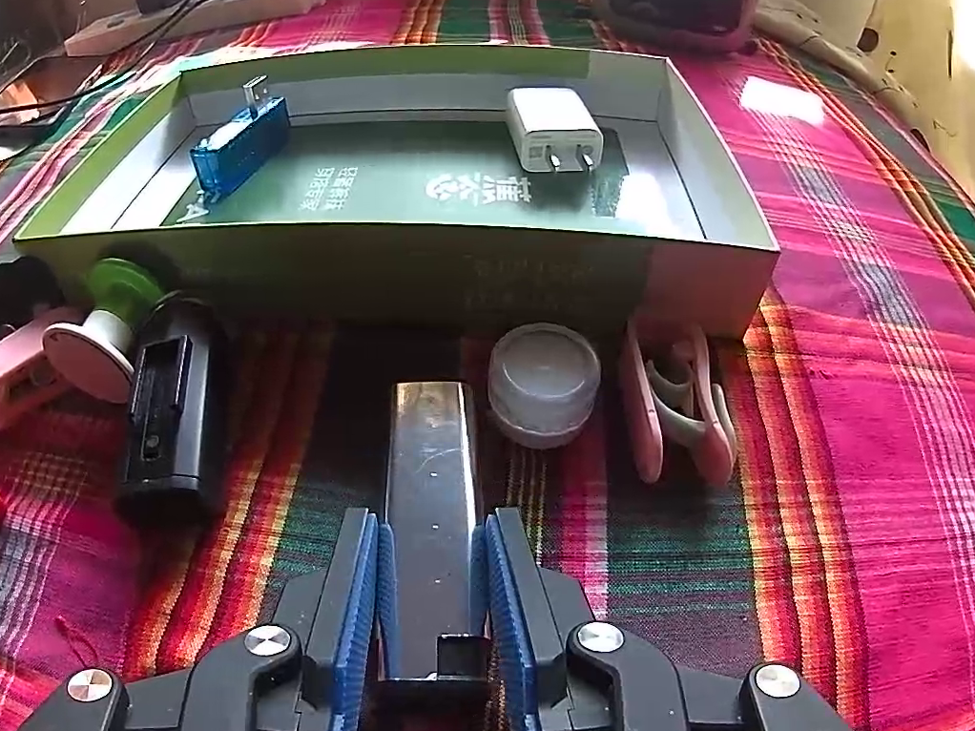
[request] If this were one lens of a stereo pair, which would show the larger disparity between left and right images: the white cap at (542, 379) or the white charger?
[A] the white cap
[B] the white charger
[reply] [A]
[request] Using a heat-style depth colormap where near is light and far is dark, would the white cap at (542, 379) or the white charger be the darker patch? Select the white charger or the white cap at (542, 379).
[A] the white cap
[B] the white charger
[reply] [B]
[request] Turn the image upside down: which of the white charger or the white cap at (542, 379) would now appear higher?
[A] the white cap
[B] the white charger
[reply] [A]
